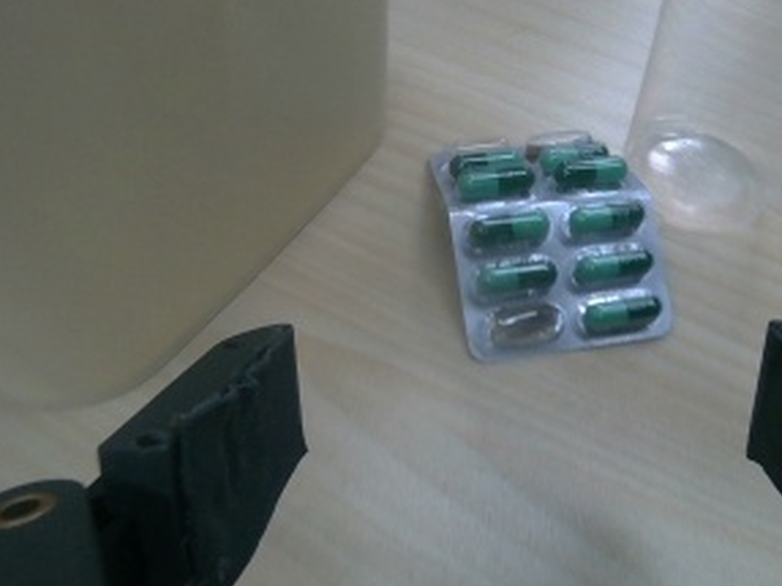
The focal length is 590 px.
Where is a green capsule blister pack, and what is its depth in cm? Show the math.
Pixel: (559, 265)
Edge pixels: (457, 258), (653, 222)
Size in the image = √((653 − 457)² + (258 − 222)²) = 199 px
True size ≈ 5.6 cm
Distance = focal length × true size / size in the image = 590 × 5.6 / 199 = 16.6 cm
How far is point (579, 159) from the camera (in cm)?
16.6
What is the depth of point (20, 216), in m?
0.097
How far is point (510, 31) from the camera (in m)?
0.232
